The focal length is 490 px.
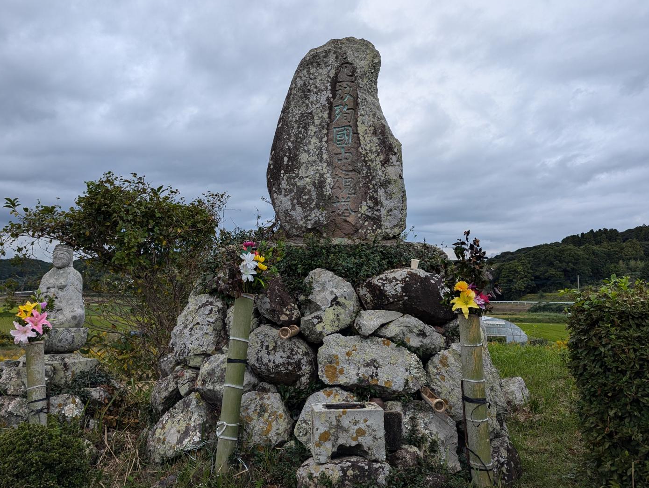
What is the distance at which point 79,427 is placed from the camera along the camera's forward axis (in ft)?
20.0

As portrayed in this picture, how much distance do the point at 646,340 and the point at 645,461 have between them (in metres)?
1.12

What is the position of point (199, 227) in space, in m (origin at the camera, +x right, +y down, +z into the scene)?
(-2.30, -0.30, 8.84)

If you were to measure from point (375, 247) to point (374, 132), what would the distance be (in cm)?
183

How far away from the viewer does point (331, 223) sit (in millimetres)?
7295

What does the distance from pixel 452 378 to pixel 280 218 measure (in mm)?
3421

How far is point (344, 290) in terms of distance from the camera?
5985 mm

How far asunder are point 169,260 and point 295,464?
480 cm

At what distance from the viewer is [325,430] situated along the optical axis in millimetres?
4453

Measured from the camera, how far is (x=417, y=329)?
5.83 m

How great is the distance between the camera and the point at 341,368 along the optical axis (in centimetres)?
545

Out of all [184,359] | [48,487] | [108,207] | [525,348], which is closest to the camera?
[48,487]

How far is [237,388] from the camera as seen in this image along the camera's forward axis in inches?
200

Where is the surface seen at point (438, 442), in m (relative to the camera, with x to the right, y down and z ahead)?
(1.17, 2.05, 5.12)

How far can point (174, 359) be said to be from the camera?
21.3 feet

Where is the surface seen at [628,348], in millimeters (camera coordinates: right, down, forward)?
(2854, 980, 4725)

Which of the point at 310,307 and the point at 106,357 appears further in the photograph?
the point at 106,357

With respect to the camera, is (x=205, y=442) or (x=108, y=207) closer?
(x=205, y=442)

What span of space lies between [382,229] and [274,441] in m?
3.40

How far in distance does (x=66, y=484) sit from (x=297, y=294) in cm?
309

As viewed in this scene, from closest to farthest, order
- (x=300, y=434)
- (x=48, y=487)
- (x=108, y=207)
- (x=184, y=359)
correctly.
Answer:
(x=48, y=487), (x=300, y=434), (x=184, y=359), (x=108, y=207)

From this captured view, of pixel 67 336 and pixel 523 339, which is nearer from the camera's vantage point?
pixel 67 336

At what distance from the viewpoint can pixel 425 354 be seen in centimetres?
584
